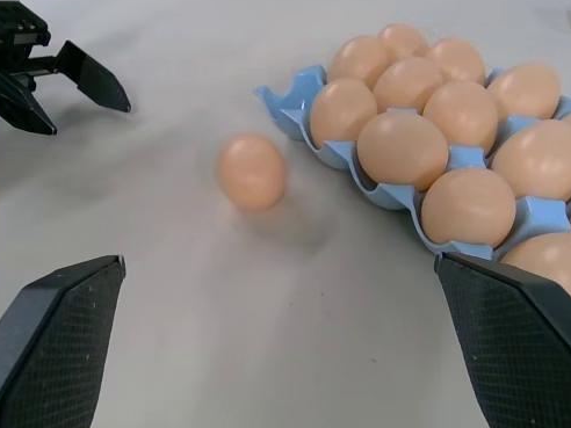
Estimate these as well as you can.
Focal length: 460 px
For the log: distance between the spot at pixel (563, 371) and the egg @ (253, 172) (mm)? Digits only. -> 203
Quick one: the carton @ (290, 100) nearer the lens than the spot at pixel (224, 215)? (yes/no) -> no
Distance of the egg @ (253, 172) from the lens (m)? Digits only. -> 0.254
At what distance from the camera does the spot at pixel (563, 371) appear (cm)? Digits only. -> 6.4
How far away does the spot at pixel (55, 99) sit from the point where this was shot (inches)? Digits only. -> 15.2
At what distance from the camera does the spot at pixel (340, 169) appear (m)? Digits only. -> 0.293
